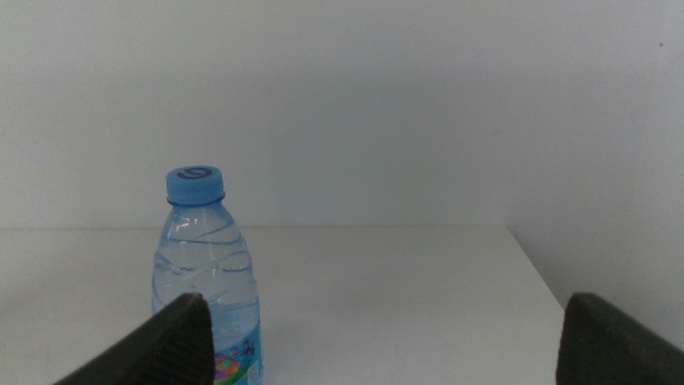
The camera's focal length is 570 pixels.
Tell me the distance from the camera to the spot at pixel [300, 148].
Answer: 61.7 centimetres
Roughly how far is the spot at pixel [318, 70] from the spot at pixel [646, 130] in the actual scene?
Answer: 36.1 centimetres
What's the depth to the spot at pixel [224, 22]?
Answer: 56.5 centimetres
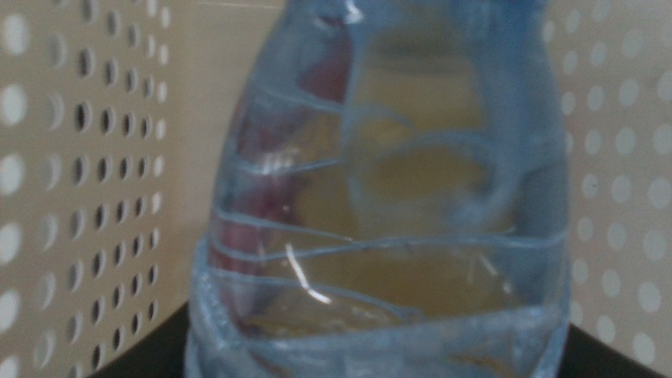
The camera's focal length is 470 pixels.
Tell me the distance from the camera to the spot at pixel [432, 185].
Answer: 18.3 centimetres
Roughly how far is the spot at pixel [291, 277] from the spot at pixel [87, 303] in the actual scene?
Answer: 7.2 centimetres
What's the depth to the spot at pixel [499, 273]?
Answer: 16.6 centimetres
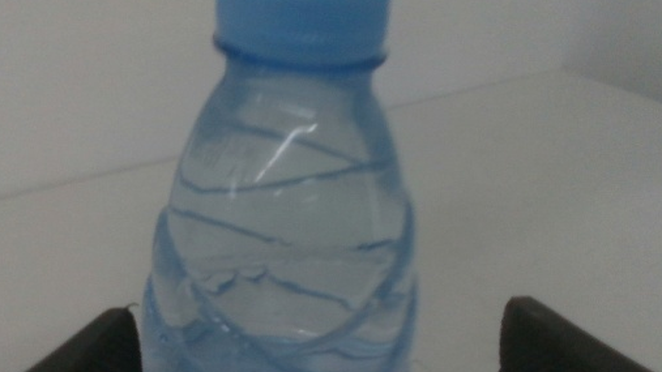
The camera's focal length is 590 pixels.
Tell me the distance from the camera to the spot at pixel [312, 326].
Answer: 25.7 centimetres
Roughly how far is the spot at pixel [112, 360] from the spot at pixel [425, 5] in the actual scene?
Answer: 41.6 centimetres
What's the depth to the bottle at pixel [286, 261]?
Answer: 29.5 centimetres
